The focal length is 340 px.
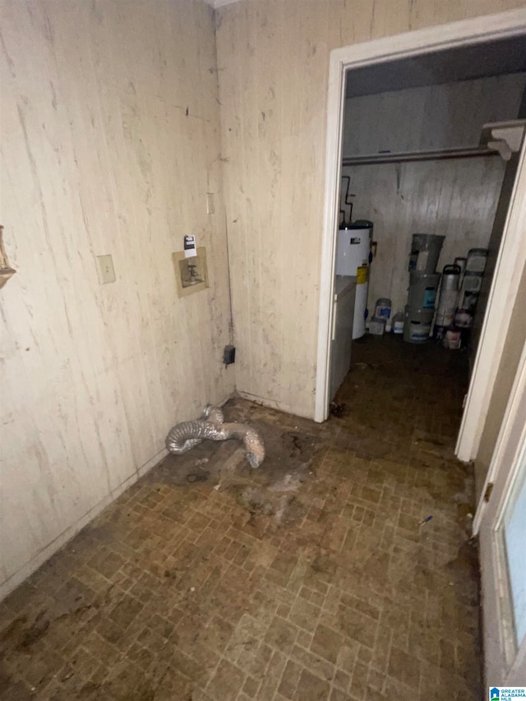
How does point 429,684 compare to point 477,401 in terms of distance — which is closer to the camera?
point 429,684

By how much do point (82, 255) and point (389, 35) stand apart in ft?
5.77

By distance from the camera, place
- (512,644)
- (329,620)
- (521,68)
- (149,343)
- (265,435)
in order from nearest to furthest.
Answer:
(512,644)
(329,620)
(149,343)
(265,435)
(521,68)

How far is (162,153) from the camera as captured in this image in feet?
5.89

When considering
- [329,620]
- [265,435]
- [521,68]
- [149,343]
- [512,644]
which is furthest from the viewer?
[521,68]

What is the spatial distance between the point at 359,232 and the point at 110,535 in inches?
129

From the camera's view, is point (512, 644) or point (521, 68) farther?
point (521, 68)

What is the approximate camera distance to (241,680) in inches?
46.1

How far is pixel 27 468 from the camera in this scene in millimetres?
1434

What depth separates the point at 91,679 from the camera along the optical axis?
1.18 m

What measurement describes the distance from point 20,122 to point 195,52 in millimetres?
1178

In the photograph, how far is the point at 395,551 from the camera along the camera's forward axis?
5.18 ft

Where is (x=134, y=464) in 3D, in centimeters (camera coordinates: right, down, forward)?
(-75, 67, 199)

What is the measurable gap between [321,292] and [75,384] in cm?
147

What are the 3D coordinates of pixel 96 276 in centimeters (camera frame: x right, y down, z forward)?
(-77, -34, 158)

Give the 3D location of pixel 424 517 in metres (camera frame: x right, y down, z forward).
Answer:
(0.83, 0.86, 1.75)

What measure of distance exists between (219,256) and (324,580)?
6.42 feet

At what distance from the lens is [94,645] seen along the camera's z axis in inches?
50.1

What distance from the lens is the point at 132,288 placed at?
1767 mm

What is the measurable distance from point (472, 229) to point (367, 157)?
1.36 metres

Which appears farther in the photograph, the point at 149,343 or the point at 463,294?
the point at 463,294

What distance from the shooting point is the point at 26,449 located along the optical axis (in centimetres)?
142

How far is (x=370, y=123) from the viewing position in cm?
371
